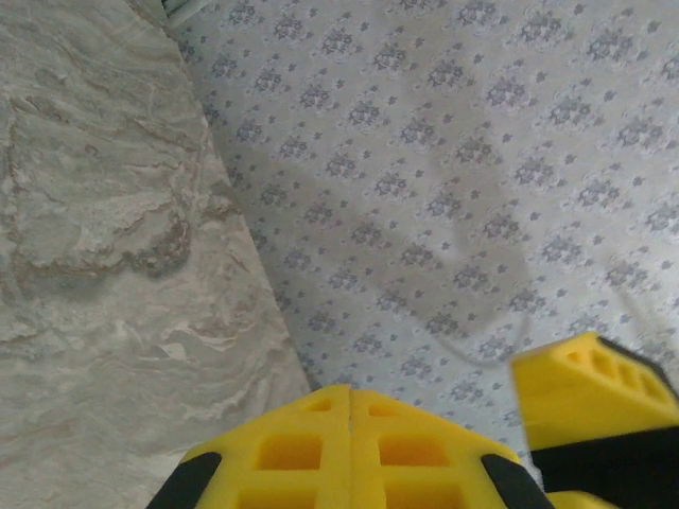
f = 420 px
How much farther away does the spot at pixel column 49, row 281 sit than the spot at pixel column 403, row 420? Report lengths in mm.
approximately 286 millimeters

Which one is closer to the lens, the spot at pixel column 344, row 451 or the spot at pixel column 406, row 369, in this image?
the spot at pixel column 344, row 451

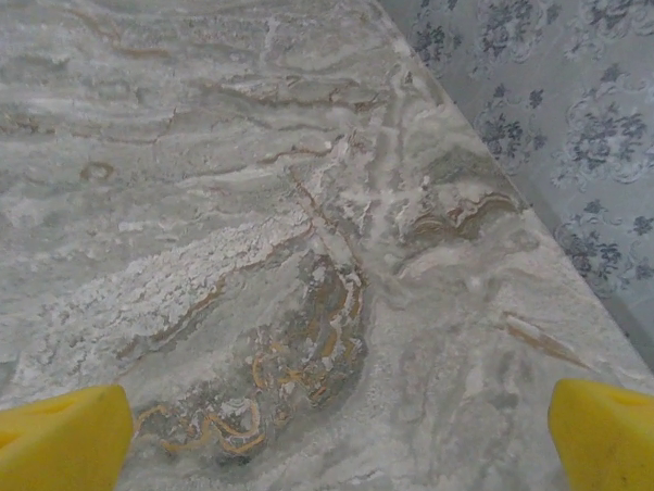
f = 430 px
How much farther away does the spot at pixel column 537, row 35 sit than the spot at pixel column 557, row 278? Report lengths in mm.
approximately 77 millimeters

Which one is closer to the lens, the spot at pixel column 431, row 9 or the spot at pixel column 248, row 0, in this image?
the spot at pixel column 248, row 0

